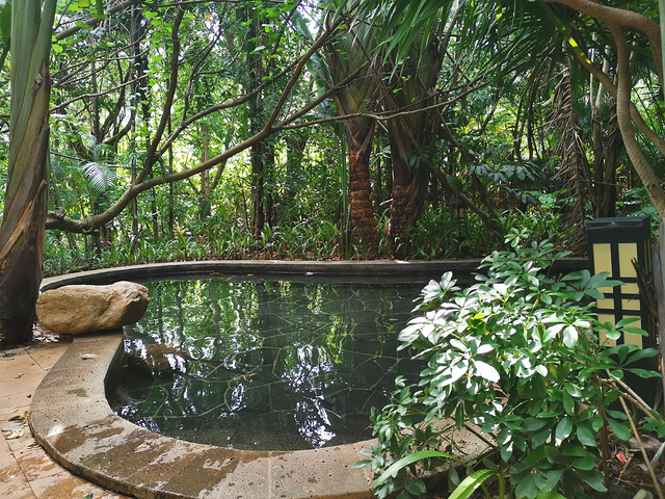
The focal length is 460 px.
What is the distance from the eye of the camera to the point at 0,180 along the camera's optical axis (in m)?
6.14

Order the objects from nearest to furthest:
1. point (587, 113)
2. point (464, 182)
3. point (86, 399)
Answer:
1. point (86, 399)
2. point (587, 113)
3. point (464, 182)

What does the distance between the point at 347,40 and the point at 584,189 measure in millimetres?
4131

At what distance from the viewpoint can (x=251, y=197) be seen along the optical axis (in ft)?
34.2

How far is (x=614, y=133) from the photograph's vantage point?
5293mm

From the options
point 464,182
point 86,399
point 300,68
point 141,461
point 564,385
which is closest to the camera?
point 564,385

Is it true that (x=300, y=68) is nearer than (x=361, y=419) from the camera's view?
No

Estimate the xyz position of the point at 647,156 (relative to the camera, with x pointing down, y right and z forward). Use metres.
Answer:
(-0.83, 2.82, 4.10)

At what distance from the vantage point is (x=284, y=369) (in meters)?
3.23

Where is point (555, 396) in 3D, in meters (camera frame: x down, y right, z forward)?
(0.39, 0.59, 1.21)

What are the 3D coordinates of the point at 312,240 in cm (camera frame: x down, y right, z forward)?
(-16, -37, 838)

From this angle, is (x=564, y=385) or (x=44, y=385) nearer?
(x=564, y=385)

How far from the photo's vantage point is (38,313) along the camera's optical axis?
3.61m

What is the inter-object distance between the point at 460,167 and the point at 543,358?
7.35 metres

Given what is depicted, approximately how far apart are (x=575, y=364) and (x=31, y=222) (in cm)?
377

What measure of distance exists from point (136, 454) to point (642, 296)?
2012mm

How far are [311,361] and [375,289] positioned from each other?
2778 millimetres

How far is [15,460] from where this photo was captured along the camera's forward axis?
1901mm

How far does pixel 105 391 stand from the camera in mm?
2650

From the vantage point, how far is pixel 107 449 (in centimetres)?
186

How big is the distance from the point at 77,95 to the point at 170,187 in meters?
3.28

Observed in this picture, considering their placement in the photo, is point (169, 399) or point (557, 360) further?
point (169, 399)

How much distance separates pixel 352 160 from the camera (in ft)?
25.3
